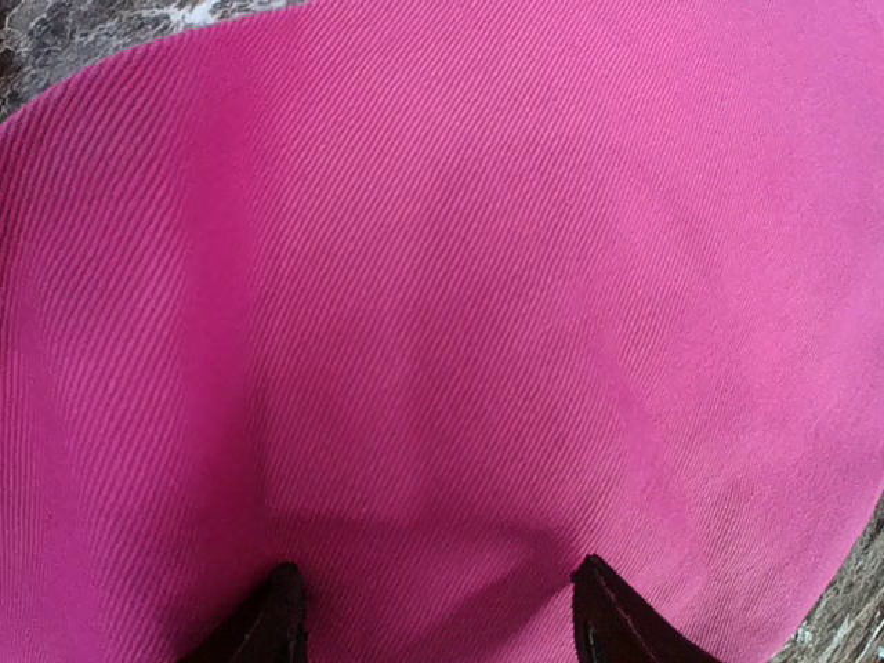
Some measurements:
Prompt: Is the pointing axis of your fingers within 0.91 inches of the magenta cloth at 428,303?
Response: no

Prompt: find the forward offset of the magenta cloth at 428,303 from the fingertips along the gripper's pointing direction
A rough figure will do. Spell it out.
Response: one inch

